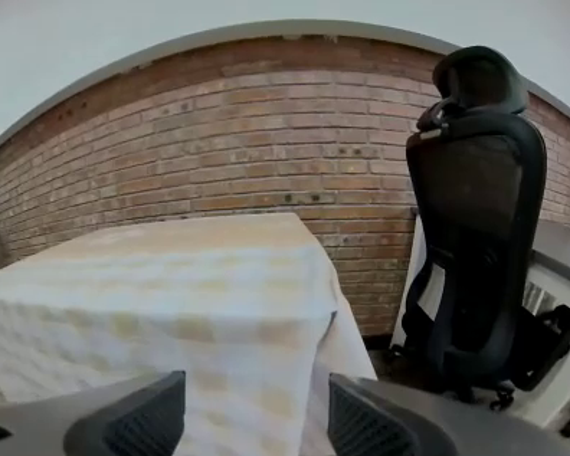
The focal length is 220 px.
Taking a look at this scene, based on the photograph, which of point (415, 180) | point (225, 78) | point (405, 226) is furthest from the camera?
point (405, 226)

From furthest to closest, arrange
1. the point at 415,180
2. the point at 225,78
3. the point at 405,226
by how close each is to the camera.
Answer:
the point at 405,226 → the point at 225,78 → the point at 415,180

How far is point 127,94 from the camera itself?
31.43 inches

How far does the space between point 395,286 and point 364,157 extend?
602 mm

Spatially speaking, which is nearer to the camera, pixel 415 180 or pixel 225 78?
pixel 415 180

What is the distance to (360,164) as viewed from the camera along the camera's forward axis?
0.886 meters

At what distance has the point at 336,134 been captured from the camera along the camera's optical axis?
0.864 m

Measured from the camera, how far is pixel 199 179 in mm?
883

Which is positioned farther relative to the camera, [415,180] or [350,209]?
[350,209]

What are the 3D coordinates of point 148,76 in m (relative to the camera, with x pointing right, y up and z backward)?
(-0.565, 0.701, -0.790)

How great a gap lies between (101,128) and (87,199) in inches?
14.52

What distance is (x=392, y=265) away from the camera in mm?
965

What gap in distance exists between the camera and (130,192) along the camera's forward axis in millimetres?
882

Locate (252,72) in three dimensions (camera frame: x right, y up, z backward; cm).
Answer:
(-11.1, 63.1, -81.0)

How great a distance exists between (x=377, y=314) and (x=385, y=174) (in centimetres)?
65.5

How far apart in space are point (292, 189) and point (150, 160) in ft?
2.089

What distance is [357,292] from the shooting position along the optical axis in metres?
0.987

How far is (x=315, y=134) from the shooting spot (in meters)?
0.863

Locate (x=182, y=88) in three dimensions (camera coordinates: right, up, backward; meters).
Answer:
(-0.407, 0.608, -0.810)

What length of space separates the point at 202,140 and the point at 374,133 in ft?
2.278

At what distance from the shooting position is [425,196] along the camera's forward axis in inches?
21.64

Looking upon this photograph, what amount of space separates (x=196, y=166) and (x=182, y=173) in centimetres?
7.2
